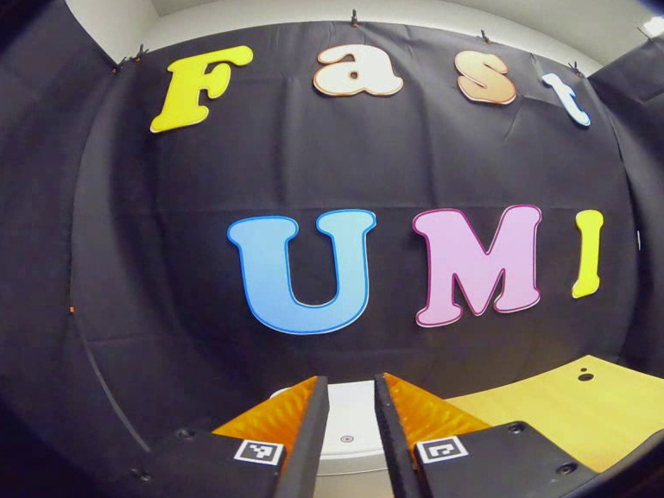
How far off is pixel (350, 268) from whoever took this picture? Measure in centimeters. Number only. 61.1
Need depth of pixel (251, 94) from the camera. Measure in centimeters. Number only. 59.3
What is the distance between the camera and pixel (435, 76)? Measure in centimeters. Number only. 59.9
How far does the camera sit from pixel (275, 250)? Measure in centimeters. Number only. 60.2
